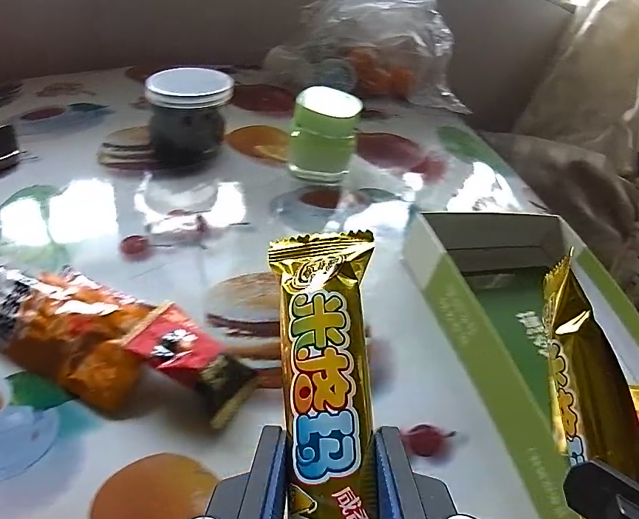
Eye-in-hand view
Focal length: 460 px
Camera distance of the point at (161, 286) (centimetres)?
25.2 centimeters
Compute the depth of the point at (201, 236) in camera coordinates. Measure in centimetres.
29.0 centimeters
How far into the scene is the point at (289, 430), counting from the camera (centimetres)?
11.0 centimeters
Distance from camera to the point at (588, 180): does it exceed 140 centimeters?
no
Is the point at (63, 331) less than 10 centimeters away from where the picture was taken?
no
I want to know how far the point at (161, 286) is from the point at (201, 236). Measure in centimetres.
5.0 centimeters
